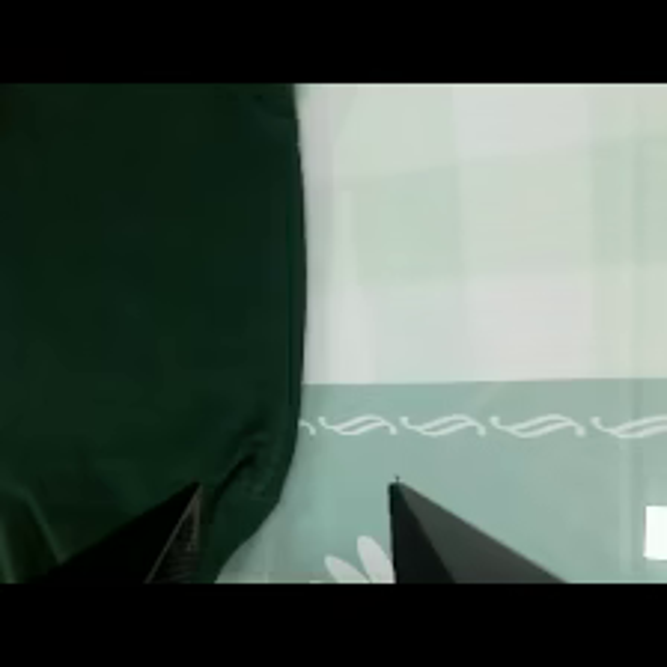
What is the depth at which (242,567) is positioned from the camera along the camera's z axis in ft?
1.205

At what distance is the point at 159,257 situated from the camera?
30.3 centimetres

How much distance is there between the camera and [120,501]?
0.369m

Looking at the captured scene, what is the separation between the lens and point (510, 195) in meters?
0.241

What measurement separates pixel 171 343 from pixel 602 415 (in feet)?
0.615

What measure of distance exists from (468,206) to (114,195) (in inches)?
5.92

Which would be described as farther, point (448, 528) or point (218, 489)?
point (218, 489)

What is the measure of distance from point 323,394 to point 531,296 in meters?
0.098

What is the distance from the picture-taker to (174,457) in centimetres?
34.7

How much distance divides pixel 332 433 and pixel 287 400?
2.5cm

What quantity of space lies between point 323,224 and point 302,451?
0.108 meters

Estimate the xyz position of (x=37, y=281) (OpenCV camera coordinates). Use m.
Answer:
(-0.123, -0.044, 0.334)

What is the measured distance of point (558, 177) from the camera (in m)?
0.234

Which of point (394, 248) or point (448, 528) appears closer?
point (448, 528)

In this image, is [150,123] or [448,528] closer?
[448,528]

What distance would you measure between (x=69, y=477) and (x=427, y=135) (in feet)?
0.851

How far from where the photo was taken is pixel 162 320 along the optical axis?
0.316 metres

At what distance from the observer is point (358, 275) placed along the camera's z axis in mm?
274

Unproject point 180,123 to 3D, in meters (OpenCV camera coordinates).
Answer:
(-0.043, -0.099, 0.272)

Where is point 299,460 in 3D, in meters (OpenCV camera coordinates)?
(0.005, 0.042, 0.322)

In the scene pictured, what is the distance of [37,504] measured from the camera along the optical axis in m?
0.385
